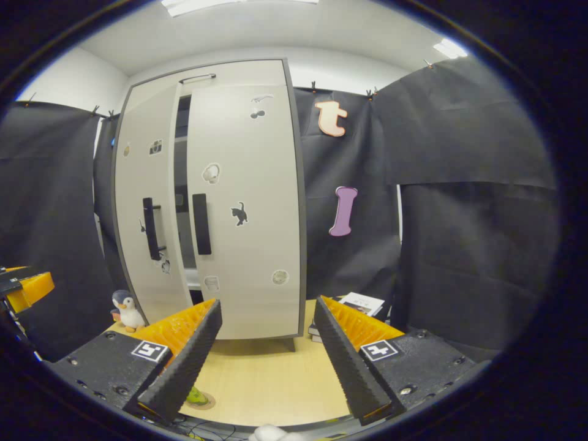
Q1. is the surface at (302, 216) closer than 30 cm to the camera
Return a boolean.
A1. false

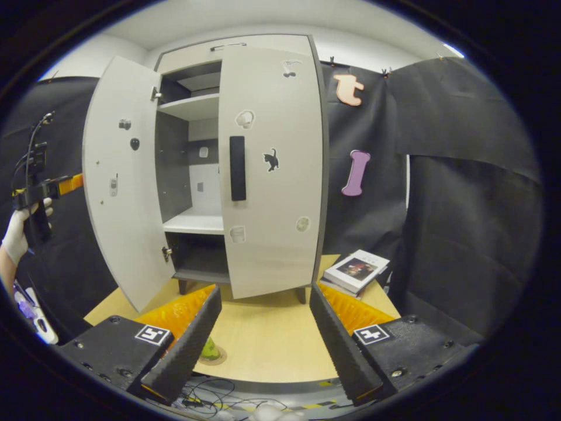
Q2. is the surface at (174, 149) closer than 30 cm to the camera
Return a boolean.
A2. false

